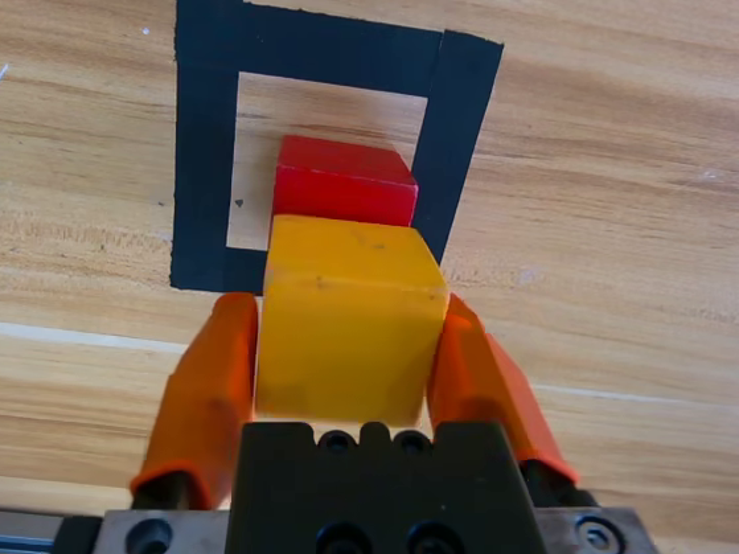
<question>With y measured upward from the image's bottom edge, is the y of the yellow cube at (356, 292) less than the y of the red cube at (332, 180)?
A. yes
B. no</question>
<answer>A.</answer>
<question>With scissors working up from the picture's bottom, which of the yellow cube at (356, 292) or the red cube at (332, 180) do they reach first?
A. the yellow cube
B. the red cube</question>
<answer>A.</answer>
